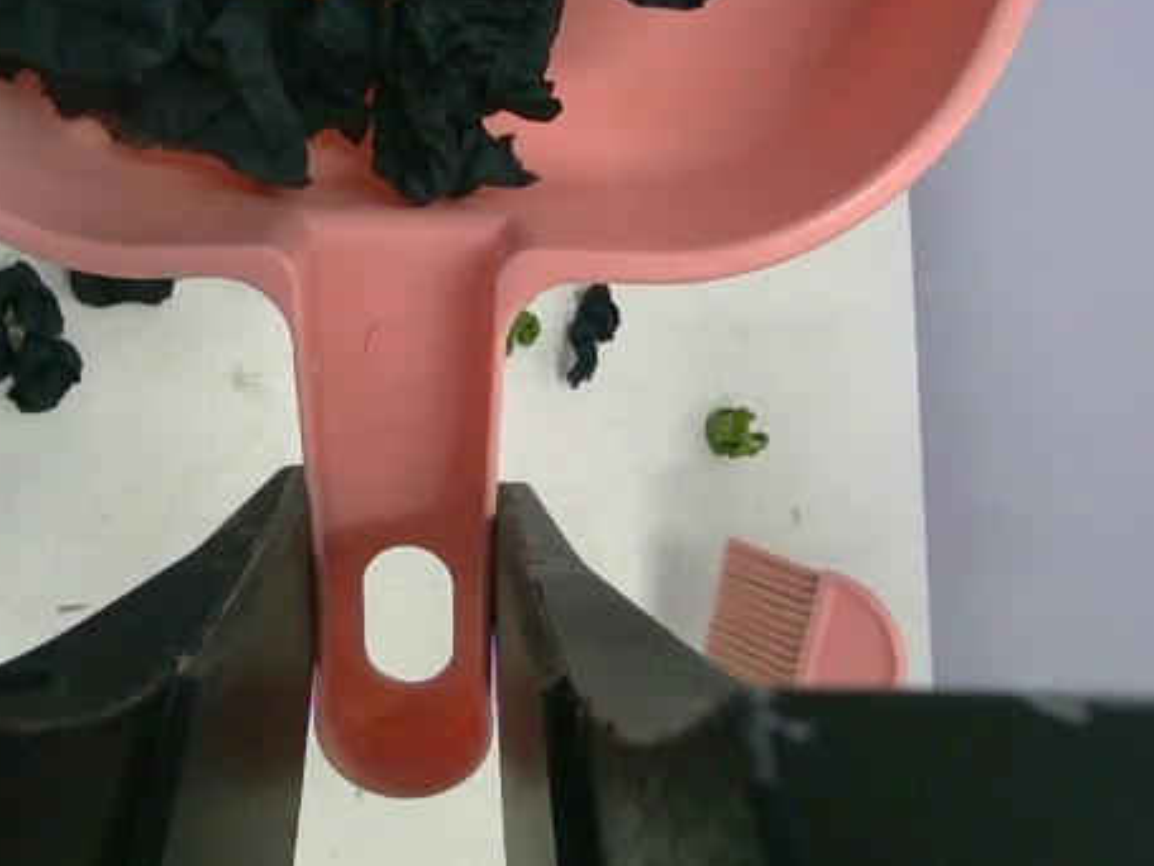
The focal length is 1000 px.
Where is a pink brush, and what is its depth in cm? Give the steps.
Position in the image: (790, 624)
Endpoints: (716, 605), (902, 646)
Apparent size = sqrt((902 - 716)^2 + (646 - 605)^2) = 190 px
Real size ≈ 10.3 cm
Distance = focal length * real size / apparent size = 1000 * 10.3 / 190 = 54.2 cm
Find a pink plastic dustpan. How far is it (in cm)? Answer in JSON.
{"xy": [730, 132], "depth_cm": 13.4}
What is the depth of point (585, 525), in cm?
61.4
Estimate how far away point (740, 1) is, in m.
0.129
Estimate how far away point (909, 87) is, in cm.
11.4
